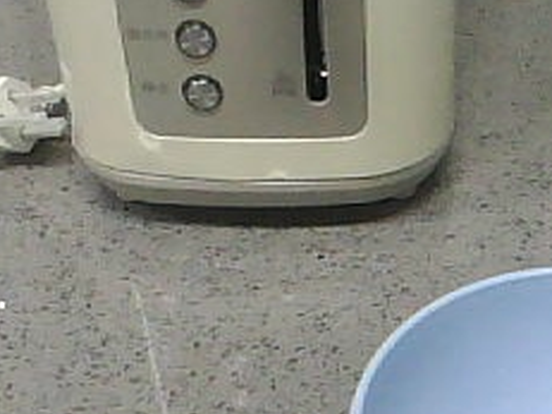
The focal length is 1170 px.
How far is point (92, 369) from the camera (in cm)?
39.5
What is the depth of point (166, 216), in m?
0.465
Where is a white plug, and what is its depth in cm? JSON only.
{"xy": [1, 113], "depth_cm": 47.8}
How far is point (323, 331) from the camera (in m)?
0.412
